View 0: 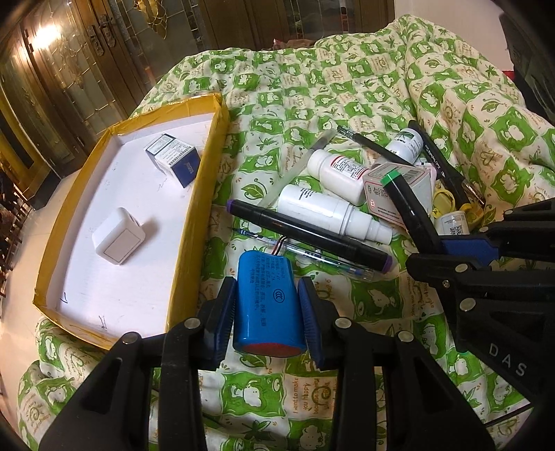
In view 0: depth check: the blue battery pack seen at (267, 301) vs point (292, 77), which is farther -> Point (292, 77).
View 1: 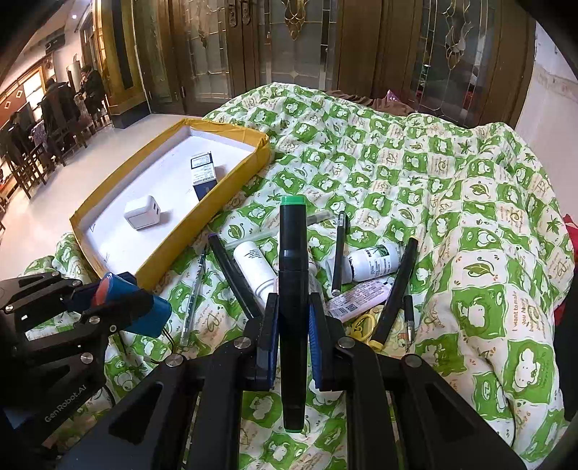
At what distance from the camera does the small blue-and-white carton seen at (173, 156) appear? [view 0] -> Approximately 7.7 in.
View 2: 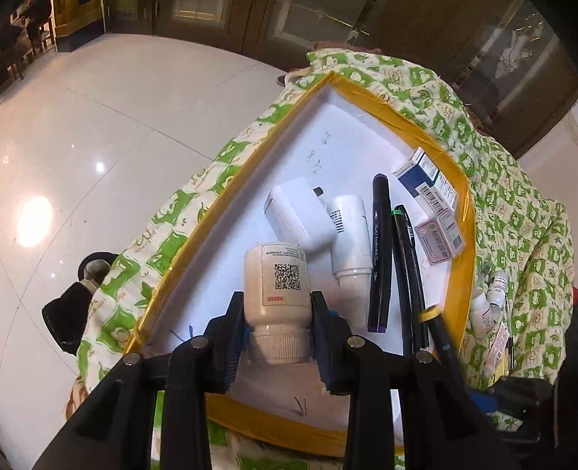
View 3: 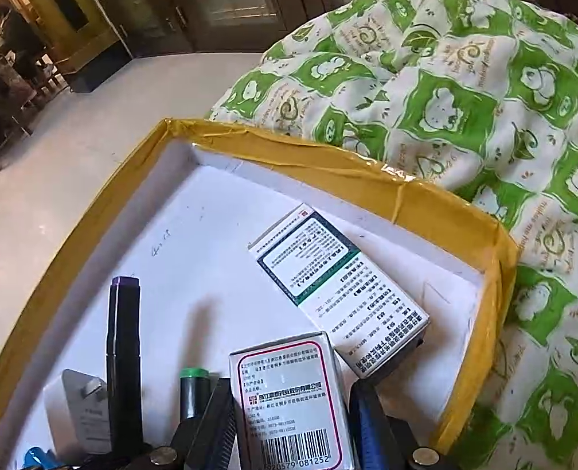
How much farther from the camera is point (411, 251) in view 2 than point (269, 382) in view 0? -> 2.8 in.
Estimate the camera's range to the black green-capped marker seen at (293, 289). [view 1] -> Approximately 4.1 in.
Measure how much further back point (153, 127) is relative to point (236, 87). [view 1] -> Approximately 14.3 in.
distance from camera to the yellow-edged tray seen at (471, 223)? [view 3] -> Approximately 5.0 in.
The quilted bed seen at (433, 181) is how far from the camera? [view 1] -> Approximately 11.6 in.
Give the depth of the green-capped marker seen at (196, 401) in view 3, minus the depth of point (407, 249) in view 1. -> -3.4 in.
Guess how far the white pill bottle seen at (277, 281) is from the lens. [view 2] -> Approximately 3.9 in.
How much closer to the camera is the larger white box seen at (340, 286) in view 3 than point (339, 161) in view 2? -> 3.1 in.
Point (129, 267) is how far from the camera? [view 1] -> Approximately 9.3 in.
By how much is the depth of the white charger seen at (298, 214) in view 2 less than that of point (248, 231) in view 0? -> 1.9 in.
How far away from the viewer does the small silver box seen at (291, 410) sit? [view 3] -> Approximately 3.7 in.
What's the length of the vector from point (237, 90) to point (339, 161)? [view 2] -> Approximately 38.2 in.
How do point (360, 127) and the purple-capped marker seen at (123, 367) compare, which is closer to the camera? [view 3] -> The purple-capped marker seen at (123, 367).
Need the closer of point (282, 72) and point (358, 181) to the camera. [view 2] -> Point (358, 181).
